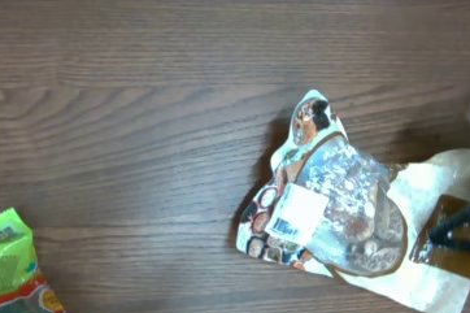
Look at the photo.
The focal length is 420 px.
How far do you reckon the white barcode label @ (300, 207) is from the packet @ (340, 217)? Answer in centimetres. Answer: 3.6 cm.
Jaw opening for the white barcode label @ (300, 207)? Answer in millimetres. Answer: 38 mm.
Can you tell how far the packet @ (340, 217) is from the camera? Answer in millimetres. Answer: 365 mm.
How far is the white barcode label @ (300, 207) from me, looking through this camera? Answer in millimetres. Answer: 363 mm.
